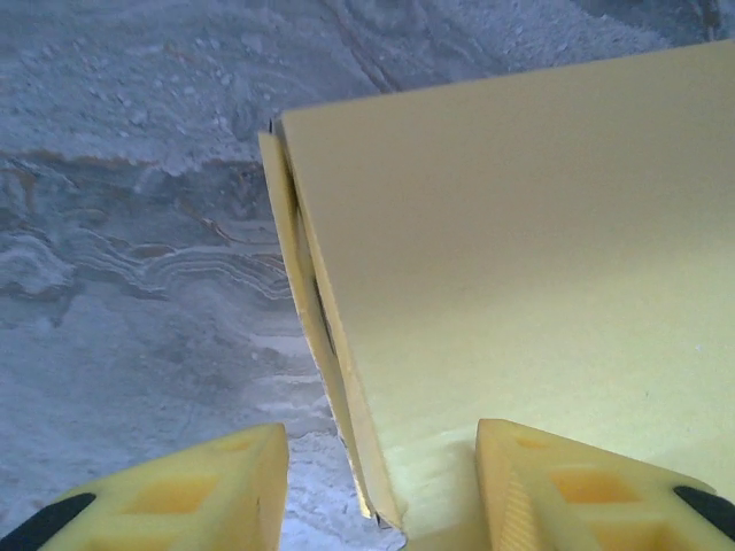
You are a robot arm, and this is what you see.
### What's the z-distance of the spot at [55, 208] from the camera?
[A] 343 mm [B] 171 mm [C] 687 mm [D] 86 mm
B

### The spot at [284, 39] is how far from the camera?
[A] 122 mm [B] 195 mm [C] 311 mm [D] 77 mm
B

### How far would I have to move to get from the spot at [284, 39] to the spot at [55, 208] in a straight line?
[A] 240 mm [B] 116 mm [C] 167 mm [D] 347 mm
B

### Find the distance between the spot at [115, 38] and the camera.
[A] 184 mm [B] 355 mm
A

